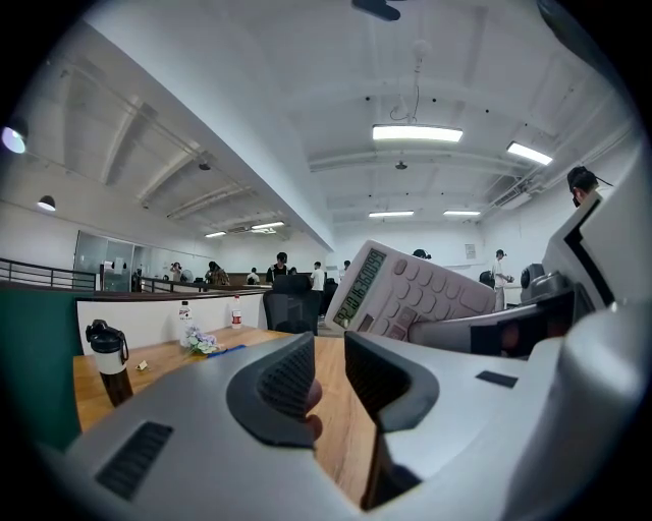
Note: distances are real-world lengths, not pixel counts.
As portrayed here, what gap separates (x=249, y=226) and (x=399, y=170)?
4463mm

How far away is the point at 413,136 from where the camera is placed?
137.4 centimetres

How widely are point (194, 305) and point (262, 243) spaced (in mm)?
4701

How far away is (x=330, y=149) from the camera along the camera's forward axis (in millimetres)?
2438

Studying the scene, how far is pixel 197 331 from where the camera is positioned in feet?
1.717

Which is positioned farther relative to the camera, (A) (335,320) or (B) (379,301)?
(A) (335,320)

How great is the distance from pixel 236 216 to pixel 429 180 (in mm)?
5491

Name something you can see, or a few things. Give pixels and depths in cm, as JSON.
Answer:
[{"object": "calculator", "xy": [408, 294], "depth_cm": 13.8}]

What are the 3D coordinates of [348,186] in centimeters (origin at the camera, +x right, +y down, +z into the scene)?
(53.7, -175.4, 343.6)

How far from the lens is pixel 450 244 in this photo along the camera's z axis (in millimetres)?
4249

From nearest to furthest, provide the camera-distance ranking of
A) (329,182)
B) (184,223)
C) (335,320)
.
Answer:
(335,320) → (329,182) → (184,223)

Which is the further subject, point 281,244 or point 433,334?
point 281,244

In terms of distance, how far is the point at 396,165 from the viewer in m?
1.952

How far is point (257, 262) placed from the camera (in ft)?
16.332

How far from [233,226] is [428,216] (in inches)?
255.94

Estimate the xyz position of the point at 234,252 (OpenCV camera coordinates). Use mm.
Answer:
(-3346, -273, 5160)

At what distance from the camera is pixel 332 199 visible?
399.1 cm

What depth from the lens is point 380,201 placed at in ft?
13.172
